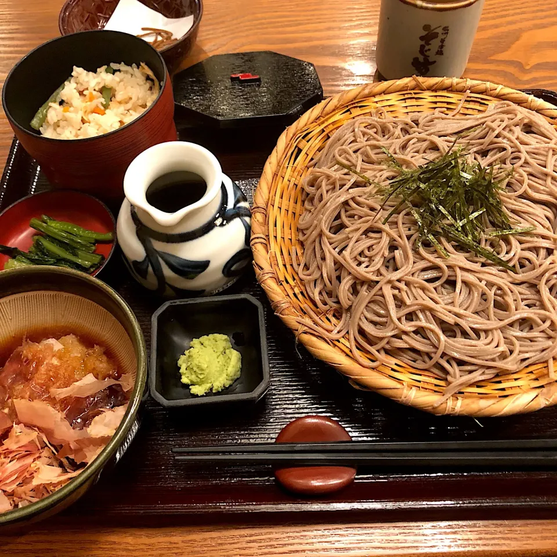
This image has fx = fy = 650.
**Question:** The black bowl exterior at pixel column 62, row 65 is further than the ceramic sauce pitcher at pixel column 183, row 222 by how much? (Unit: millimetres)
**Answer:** approx. 83 millimetres

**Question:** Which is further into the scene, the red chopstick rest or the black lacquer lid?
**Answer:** the black lacquer lid

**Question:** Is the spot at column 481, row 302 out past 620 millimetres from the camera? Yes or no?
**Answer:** no

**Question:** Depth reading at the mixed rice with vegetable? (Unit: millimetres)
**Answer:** approx. 481 millimetres

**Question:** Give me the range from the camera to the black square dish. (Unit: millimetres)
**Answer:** approx. 431 millimetres

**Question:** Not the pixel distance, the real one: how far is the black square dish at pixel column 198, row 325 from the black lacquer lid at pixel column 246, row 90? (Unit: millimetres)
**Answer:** approx. 210 millimetres

